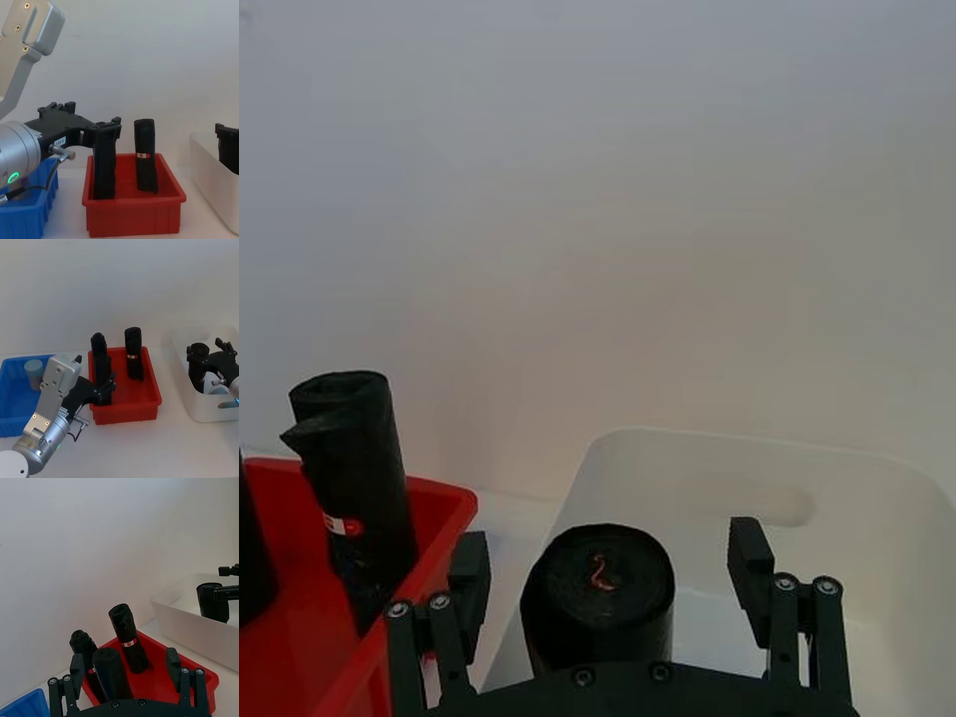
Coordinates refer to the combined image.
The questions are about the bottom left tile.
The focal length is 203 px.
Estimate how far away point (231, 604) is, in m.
0.537
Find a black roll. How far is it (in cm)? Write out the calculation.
Position in the image: (109, 672)
Edge pixels: (97, 678), (124, 670)
Apparent span = √((124 - 97)² + (678 - 670)²) = 28 px
Actual span ≈ 3.9 cm
Distance from the camera = focal length × actual span / apparent span = 203 × 3.9 / 28 = 28.3 cm
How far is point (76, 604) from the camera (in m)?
0.519
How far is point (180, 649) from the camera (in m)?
0.484
